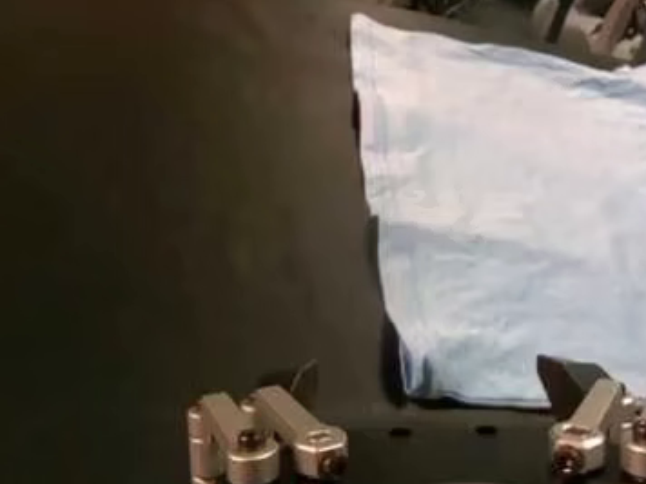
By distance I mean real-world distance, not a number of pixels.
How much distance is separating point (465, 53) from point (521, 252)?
293 mm

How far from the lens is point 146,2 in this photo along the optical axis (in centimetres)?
54.1

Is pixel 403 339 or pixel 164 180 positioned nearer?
pixel 403 339

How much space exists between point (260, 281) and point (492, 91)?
316mm

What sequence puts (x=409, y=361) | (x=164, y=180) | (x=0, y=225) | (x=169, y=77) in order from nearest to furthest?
(x=409, y=361) < (x=0, y=225) < (x=164, y=180) < (x=169, y=77)

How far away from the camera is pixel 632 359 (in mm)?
293

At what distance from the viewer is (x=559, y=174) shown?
423 millimetres

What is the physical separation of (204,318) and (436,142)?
0.745 ft

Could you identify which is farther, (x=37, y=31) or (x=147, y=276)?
(x=37, y=31)

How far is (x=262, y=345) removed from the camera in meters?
0.275

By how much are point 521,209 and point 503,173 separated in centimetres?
4.2

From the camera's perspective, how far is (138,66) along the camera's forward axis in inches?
17.79

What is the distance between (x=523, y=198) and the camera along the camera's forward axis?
391 millimetres

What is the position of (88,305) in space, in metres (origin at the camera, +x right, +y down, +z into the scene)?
(-0.102, 0.028, 0.279)

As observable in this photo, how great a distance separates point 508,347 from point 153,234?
0.189 metres

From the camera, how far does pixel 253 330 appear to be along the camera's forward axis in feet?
0.920

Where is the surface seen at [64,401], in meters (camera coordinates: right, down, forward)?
(-0.097, 0.060, 0.242)

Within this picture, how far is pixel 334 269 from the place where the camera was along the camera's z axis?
31.9cm

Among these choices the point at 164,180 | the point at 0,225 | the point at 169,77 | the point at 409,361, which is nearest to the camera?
the point at 409,361

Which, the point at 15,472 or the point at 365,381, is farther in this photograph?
the point at 365,381

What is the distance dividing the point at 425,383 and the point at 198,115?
0.818 ft

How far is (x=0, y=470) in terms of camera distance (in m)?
0.220

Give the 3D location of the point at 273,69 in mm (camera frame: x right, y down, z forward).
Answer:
(-39, -138, 484)
